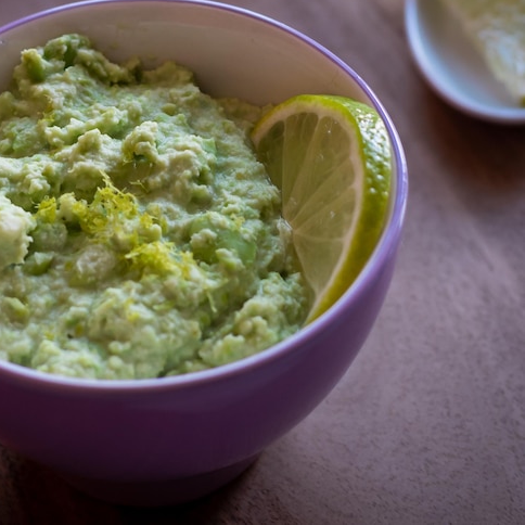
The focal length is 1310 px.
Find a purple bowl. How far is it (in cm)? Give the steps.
Pixel: (173, 409)
Endpoints: (120, 500), (186, 1)
Apparent size = sqrt((186 - 120)^2 + (500 - 1)^2) = 503 px
Physical size ≈ 11.2 cm
Depth = focal length * physical size / apparent size = 1310 * 11.2 / 503 = 29.2 cm
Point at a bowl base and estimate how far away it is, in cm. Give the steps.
Pixel: (161, 487)
Endpoints: (74, 487), (256, 459)
Apparent size = sqrt((256 - 74)^2 + (487 - 459)^2) = 184 px
Physical size ≈ 4.5 cm
Depth = focal length * physical size / apparent size = 1310 * 4.5 / 184 = 32.0 cm
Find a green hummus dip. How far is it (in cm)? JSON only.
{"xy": [119, 223], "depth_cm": 30.4}
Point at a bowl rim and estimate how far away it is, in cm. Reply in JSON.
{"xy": [170, 381], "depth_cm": 27.0}
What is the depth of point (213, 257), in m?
0.301
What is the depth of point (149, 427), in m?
0.277
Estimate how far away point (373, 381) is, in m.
0.356
